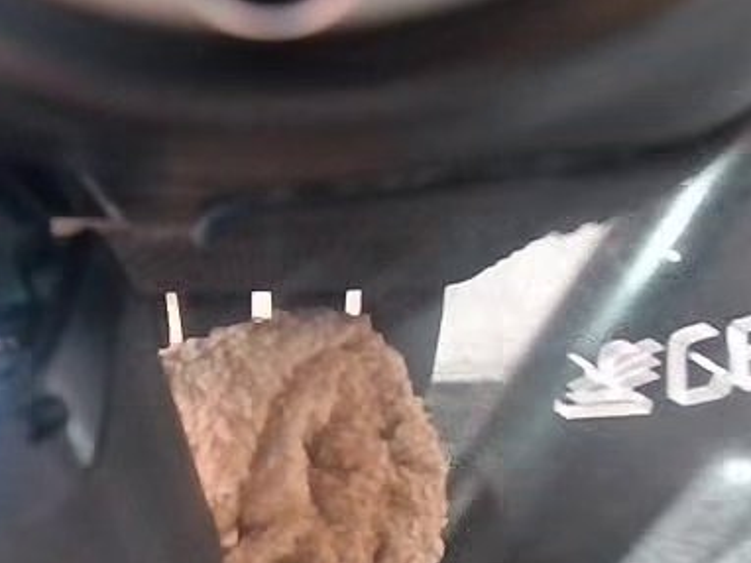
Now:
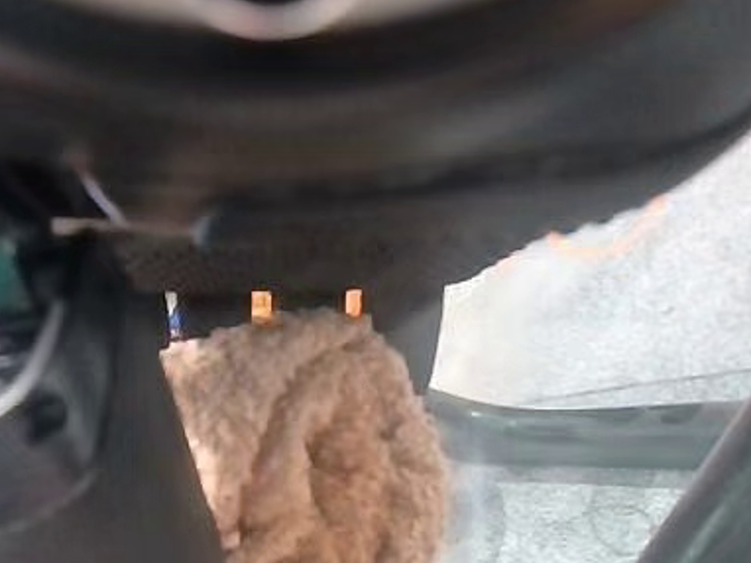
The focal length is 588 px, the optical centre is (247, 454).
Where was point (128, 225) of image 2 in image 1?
on the gripper
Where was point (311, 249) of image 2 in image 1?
on the gripper
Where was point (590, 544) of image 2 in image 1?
hidden
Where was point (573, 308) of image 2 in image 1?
hidden
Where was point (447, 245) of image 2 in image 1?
on the gripper
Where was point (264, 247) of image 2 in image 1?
on the gripper
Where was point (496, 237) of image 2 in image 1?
on the gripper
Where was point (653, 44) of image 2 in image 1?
on the gripper
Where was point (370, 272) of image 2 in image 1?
on the gripper
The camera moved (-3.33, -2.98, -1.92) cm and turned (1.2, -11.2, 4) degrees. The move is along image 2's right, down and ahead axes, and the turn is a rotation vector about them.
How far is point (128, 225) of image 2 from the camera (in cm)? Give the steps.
In image 1: it moves with the camera, so can't triangulate
Depth ~ 5.5 cm
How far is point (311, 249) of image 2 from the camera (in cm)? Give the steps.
In image 1: it moves with the camera, so can't triangulate
Depth ~ 6.2 cm
